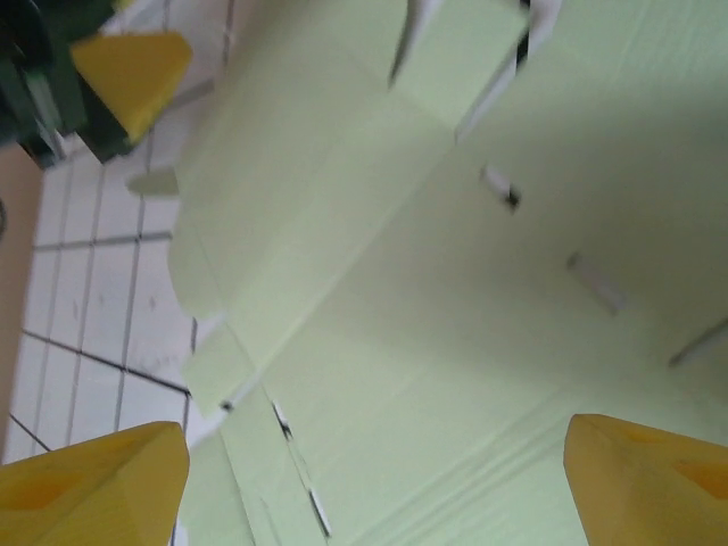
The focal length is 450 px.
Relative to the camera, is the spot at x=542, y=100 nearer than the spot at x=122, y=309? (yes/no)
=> yes
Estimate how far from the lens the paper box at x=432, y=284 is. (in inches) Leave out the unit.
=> 6.6
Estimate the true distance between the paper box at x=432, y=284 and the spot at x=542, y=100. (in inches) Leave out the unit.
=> 2.9
